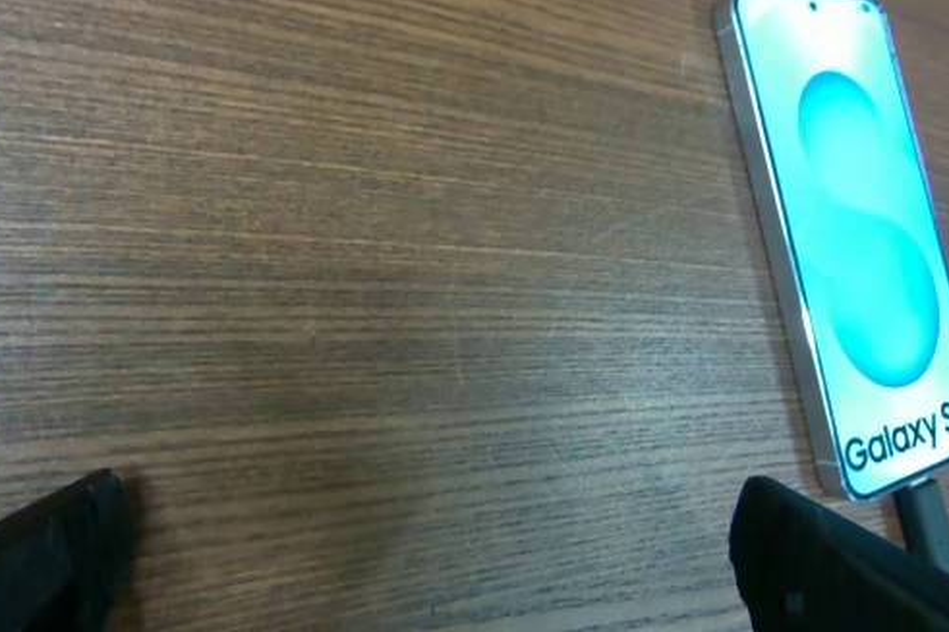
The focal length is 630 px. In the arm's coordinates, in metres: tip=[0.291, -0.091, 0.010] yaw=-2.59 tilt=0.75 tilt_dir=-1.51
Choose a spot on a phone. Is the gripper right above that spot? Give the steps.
Phone: pixel (895, 416)
Going straight down, the gripper lands at: (377, 486)
Error right in the image ≈ 0.149 m
Error up in the image ≈ 0.014 m
Image right, in the arm's axes = (cos(yaw), sin(yaw)) = (cos(-2.59), sin(-2.59)) = (-0.852, -0.524)
Image up, in the arm's axes = (-sin(yaw), cos(yaw)) = (0.524, -0.852)
Move = error right × image right + error up × image up = 0.149 × (-0.852, -0.524) + 0.014 × (0.524, -0.852) = (-0.120, -0.090) m
New position = tip + move = (0.291, -0.091) + (-0.120, -0.090) = (0.171, -0.181) m
Distance to move = √((-0.120)² + (-0.090)²) = 0.150 m
Lined up (within 0.02 m)? 0.150 ≥ 0.02, so no
